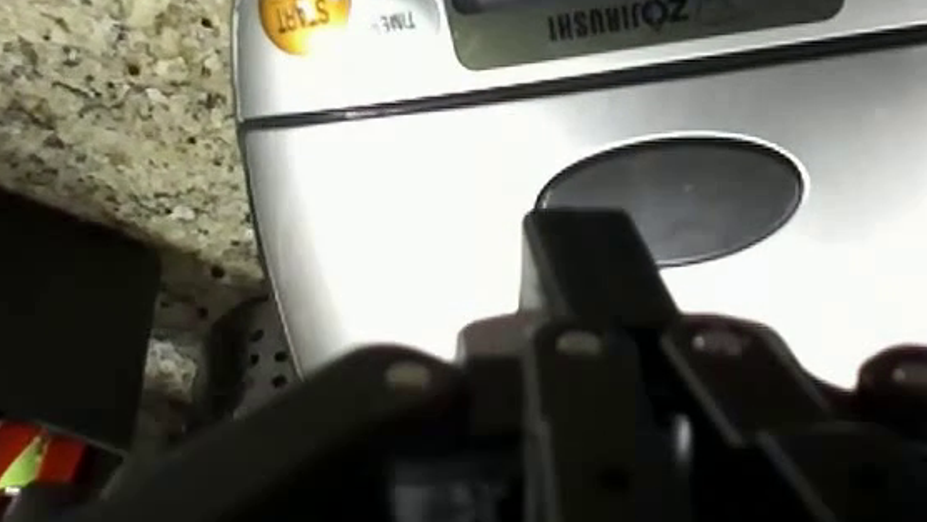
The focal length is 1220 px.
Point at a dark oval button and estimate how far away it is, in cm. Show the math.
Location: (709, 190)
Endpoints: (539, 202), (799, 202)
Apparent span = 799 - 539 = 260 px
True span: about 5.9 cm
Depth = focal length * true span / apparent span = 1220 * 5.9 / 260 = 27.7 cm
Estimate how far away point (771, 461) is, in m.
0.102
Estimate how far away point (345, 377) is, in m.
0.120
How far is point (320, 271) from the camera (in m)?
0.308
